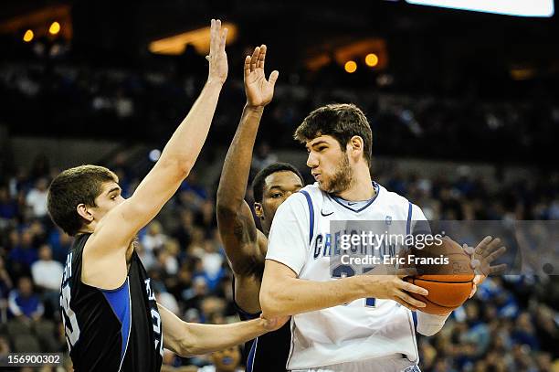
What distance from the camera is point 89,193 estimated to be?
406 cm

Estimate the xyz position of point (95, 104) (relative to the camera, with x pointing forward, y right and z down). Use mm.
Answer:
(18078, -4131, -1825)

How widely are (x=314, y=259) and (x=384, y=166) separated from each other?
52.8 ft

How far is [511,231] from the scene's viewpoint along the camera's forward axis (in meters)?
16.1

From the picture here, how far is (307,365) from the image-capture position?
379 cm

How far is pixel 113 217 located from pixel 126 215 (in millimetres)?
66

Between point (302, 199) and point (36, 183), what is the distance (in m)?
11.2

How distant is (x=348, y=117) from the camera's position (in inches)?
158

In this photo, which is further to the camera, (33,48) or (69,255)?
(33,48)

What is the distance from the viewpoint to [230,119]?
61.2 ft

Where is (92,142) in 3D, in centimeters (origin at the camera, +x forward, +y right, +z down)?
(1795, -416, -98)

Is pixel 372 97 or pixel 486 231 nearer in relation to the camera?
pixel 486 231

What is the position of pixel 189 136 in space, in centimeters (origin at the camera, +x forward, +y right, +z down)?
(381, -43, -23)

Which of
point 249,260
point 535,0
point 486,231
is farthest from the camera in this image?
point 486,231

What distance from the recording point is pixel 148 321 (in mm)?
4004

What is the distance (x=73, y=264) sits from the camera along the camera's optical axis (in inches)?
153

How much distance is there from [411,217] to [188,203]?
11229mm

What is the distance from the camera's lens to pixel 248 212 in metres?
4.68

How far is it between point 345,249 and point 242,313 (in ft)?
4.08

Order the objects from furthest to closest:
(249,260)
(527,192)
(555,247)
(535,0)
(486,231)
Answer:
1. (527,192)
2. (555,247)
3. (486,231)
4. (535,0)
5. (249,260)

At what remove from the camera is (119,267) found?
377 cm

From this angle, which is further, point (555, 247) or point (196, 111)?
point (555, 247)

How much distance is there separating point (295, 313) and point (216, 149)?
14.8 m
